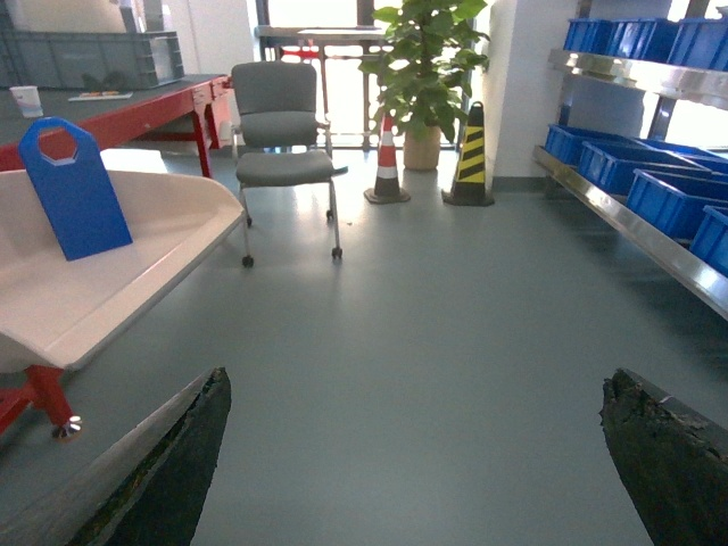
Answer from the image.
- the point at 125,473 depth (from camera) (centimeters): 6.8
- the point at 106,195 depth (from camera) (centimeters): 32.1
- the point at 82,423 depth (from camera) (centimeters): 135.4
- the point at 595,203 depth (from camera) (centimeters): 218.8
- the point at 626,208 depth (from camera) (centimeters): 194.5
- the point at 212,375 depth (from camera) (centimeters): 9.5
